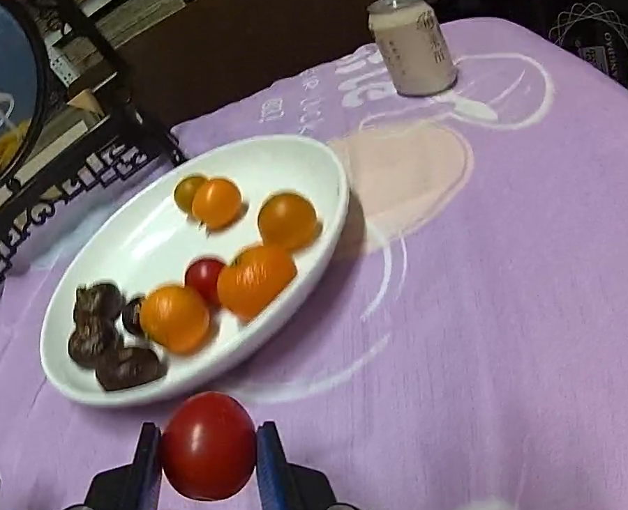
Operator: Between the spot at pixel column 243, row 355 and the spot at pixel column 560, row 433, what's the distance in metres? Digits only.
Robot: 0.154
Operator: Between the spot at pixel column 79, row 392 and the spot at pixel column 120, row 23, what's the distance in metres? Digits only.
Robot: 1.138
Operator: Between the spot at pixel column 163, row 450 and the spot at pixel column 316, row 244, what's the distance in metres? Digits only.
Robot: 0.174
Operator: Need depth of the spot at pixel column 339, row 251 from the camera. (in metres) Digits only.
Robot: 0.269
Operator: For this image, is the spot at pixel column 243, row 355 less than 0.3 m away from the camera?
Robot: Yes.
